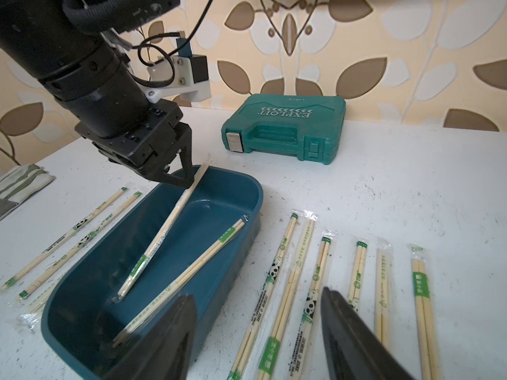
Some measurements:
From the point of view of a person staring straight into this camera, is the smooth plastic tray at 83,319 toward their left or right?
right
If we cropped this photo down to only its left half, would the part of the smooth plastic tray at 83,319 still be in it?
yes
